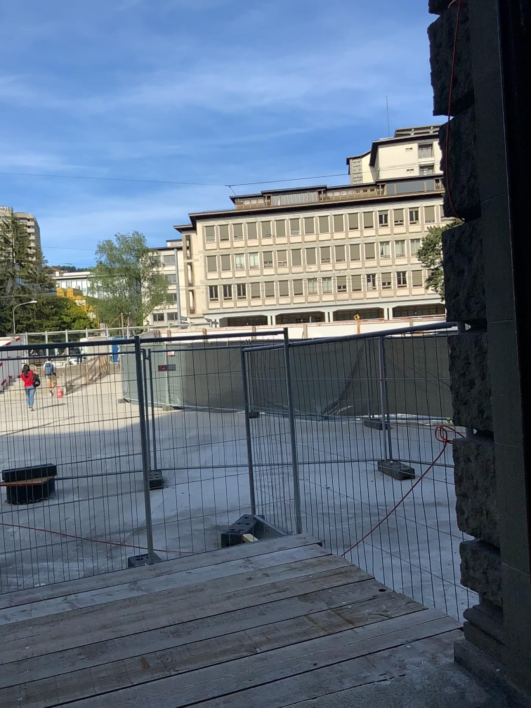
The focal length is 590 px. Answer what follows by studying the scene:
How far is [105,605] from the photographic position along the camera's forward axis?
12.4 ft

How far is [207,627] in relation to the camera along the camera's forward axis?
3.39 m

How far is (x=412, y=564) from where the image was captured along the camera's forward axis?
479cm

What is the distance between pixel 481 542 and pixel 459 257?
4.28ft

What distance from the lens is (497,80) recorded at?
209cm

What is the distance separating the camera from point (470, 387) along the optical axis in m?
2.67

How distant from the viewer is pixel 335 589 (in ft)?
12.7

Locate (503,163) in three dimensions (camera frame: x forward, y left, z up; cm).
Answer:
(218, -89, 68)

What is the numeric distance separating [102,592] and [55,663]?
903 millimetres

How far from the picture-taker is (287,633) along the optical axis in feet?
10.7

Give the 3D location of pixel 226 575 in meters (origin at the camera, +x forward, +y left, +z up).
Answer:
(4.17, 0.27, -1.62)

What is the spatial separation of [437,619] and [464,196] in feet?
7.55

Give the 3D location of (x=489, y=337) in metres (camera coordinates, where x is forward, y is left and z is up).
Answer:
(2.47, -0.94, 0.04)

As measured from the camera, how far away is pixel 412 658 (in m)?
2.93

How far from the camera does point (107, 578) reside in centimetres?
428
